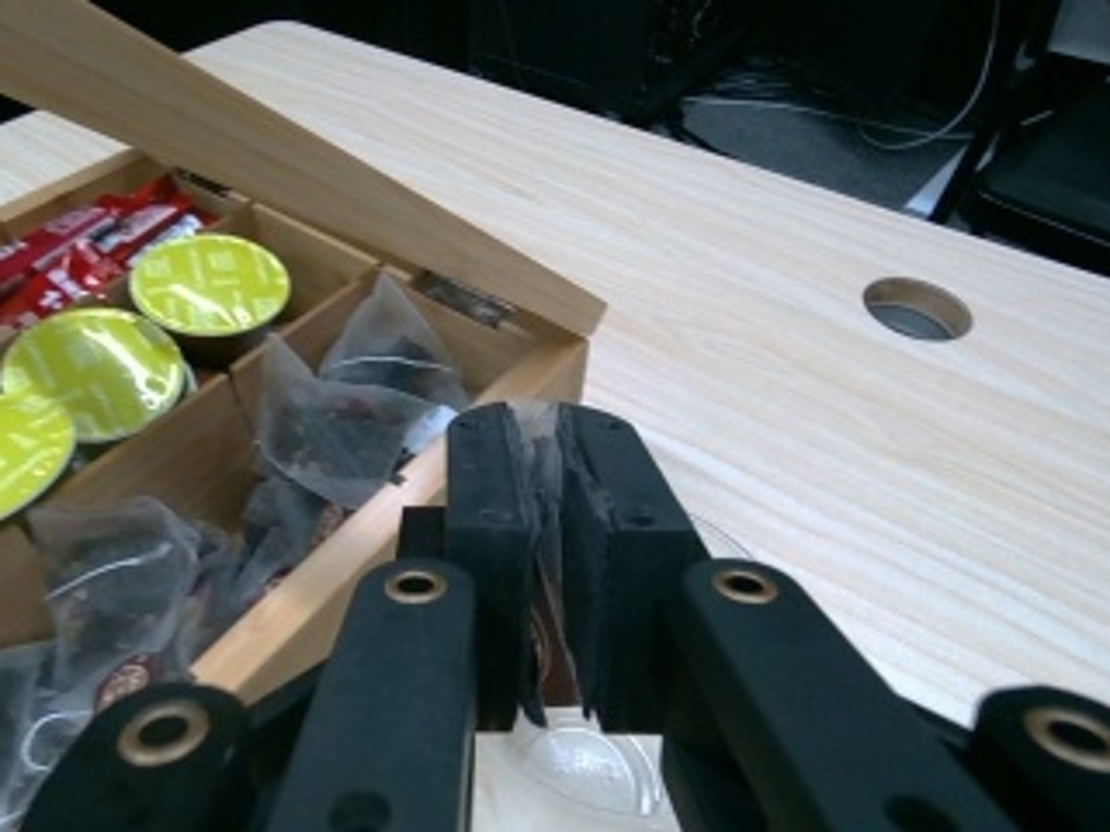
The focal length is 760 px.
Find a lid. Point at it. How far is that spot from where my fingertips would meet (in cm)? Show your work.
Where the fingertips would meet: at (526, 459), depth ~ 11.2 cm
Lid: at (168, 112), depth ~ 12.1 cm
Ahead = object depth - fingertip depth = 12.1 - 11.2 = 0.9 cm
Right of the fingertips ~ -5.7 cm
Down from the fingertips ~ -5.5 cm
Distance = sqrt(ahead**2 + right**2 + down**2) = sqrt(0.9**2 + (-5.7)**2 + (-5.5)**2) = 8.0 cm
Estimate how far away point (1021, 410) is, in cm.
32.1
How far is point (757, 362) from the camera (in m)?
0.343
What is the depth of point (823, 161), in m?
1.729
